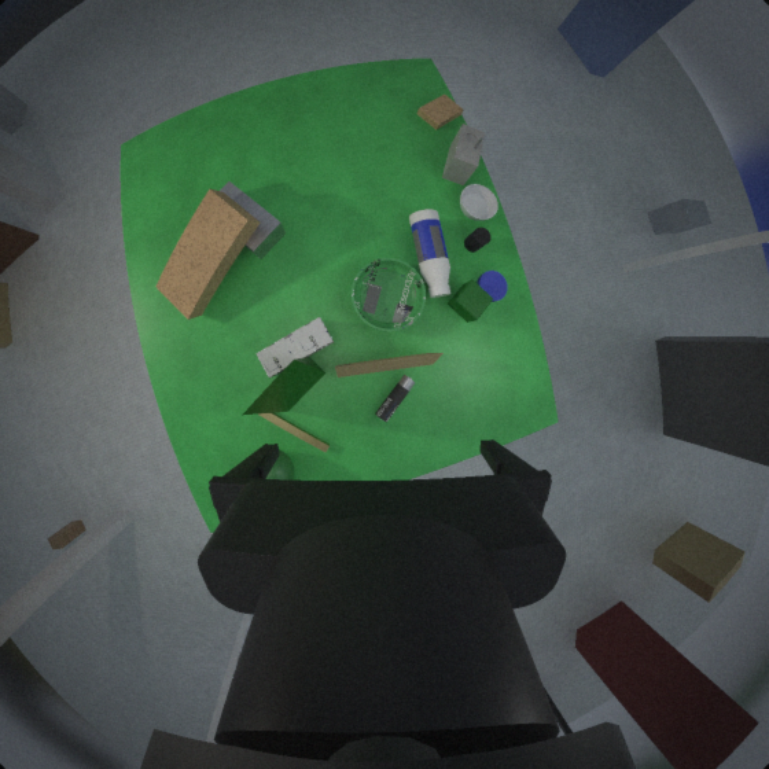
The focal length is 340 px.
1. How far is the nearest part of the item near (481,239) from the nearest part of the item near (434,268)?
4 cm
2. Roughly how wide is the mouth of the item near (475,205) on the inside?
6 cm
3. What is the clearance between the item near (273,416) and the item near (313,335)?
5 cm
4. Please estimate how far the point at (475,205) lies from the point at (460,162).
8 cm
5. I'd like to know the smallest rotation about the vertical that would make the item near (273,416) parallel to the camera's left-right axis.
31 degrees
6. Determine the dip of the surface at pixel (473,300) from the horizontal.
0 degrees
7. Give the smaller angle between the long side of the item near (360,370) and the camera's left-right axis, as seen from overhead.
7 degrees
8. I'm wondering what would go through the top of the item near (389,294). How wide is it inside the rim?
10 cm
